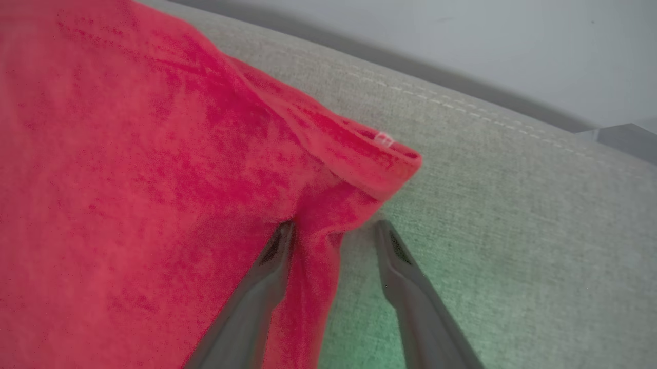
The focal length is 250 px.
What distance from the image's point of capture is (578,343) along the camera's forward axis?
0.114 meters
